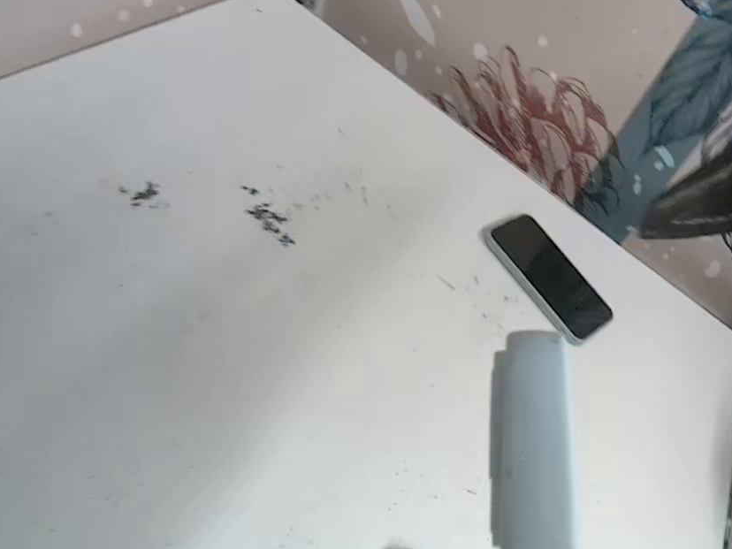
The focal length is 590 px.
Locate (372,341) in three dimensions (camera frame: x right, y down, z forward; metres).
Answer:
(0.010, 0.053, 0.508)

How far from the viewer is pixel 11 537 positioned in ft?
1.226

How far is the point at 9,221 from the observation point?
1.623ft

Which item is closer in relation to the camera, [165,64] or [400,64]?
[165,64]

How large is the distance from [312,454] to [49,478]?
14.5 cm

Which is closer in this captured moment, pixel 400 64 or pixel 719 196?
pixel 719 196

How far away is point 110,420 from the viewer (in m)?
0.423

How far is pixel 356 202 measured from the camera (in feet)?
1.973

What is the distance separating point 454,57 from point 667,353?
1.402 feet

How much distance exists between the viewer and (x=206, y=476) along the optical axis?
0.413 m

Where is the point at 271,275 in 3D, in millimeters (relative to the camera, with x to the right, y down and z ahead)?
(-68, 2, 522)

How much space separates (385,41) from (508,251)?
1.142 feet

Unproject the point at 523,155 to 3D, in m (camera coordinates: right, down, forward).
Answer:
(0.210, -0.147, 0.773)

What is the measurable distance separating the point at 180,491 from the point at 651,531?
0.361m

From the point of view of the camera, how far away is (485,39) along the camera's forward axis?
0.721m

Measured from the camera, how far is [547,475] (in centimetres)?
7.7

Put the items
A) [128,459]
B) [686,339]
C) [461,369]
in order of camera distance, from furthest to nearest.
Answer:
[686,339] > [461,369] > [128,459]

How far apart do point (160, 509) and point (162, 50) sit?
421mm

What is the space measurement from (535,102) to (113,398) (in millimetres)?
539

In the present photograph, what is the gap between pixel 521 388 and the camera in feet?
0.286

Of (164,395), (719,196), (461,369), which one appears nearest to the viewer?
(719,196)

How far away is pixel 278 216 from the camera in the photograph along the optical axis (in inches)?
22.20
